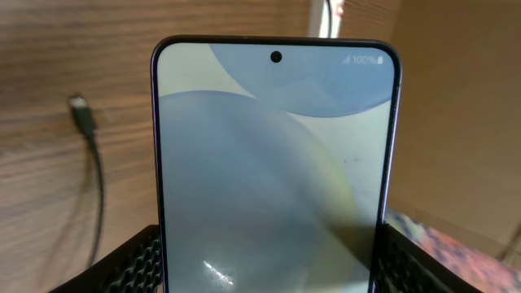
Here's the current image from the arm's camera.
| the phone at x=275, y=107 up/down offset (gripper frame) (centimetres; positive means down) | -5 |
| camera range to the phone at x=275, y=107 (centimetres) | 8 |
